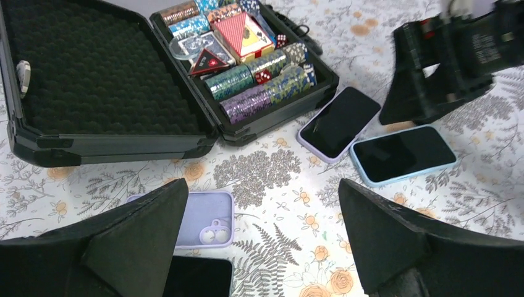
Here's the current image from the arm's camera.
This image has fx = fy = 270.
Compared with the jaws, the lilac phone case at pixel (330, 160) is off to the right.
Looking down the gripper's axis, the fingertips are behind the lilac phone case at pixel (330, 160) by 0.163 meters.
